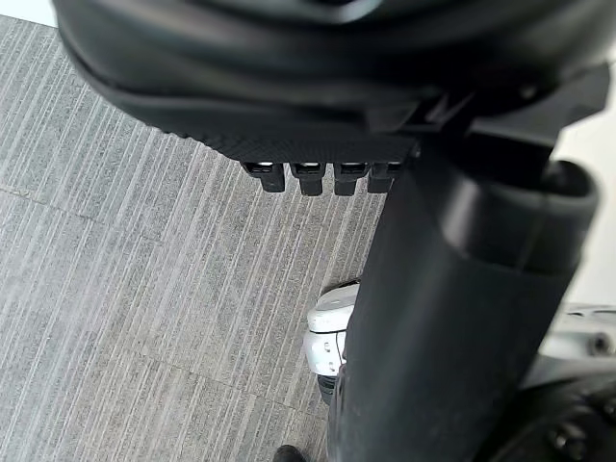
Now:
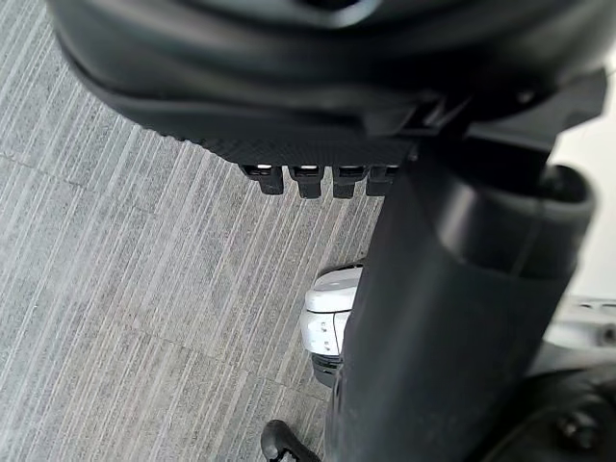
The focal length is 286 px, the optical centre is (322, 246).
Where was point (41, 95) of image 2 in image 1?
[53, 136]
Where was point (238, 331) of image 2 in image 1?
[244, 353]
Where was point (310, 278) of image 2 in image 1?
[314, 296]
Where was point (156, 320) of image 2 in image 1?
[164, 346]
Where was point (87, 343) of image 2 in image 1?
[97, 372]
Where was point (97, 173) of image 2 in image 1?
[106, 206]
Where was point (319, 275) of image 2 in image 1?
[322, 293]
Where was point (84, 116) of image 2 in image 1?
[93, 154]
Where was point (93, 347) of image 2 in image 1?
[104, 376]
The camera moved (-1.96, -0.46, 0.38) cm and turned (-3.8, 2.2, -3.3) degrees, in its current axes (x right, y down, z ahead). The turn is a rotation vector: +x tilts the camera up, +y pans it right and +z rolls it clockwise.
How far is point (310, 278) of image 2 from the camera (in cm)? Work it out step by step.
Match in image 1: (314, 296)
Lens distortion: small
Corrected for the turn = (314, 296) rotated by (3.8, -2.2, 3.3) degrees = (301, 276)
Parallax in x = 301 − 310 = -9 px, too small to triangulate
Depth ≈ 61.2 cm
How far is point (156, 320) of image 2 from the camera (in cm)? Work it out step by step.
Match in image 1: (164, 346)
Lens distortion: small
Corrected for the turn = (164, 346) rotated by (3.8, -2.2, 3.3) degrees = (148, 318)
Parallax in x = 148 − 156 = -8 px, too small to triangulate
Depth ≈ 59.8 cm
